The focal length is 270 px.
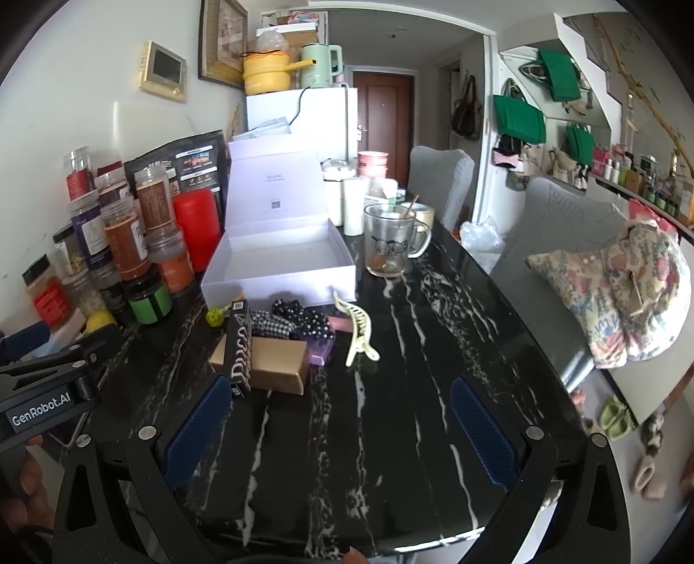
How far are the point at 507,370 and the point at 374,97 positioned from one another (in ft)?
13.677

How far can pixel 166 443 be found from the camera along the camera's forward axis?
0.058m

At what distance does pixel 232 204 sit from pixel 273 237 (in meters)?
0.123

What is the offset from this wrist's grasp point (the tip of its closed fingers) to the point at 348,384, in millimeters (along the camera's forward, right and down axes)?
(148, 6, 58)

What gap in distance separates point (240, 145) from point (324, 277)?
45.2 centimetres

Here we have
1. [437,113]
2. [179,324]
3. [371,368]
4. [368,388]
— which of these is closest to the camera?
[368,388]

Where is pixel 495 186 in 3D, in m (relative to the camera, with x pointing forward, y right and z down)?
(1.779, 1.259, -0.892)

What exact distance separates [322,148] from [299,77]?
0.415 meters

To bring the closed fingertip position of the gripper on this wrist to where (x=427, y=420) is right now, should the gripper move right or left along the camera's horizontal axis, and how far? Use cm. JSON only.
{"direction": "right", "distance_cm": 8.5}

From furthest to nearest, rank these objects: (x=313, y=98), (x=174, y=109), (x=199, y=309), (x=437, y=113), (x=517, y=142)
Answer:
(x=437, y=113) > (x=517, y=142) > (x=313, y=98) > (x=174, y=109) > (x=199, y=309)

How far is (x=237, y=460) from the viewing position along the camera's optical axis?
19.9 cm

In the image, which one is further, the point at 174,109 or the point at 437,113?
the point at 437,113

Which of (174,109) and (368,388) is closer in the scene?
(368,388)

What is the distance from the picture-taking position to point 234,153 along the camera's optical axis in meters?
0.564

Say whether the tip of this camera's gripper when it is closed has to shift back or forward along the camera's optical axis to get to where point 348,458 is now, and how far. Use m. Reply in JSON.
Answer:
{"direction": "forward", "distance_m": 0.078}

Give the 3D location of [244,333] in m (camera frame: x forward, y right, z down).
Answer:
(0.257, -0.098, 0.038)

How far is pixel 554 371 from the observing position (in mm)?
265

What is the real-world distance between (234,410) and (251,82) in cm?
128.2

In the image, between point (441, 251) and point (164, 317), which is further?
point (441, 251)

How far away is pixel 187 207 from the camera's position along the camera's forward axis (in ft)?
1.336

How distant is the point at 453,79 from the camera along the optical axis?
214.9 cm

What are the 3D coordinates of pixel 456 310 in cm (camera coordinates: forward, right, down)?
(37.8, 17.4, 2.2)

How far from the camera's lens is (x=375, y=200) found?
64.2cm

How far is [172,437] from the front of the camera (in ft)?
0.200

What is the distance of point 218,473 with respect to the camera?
0.609ft

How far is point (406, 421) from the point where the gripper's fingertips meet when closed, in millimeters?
152

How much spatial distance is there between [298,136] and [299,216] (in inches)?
9.20
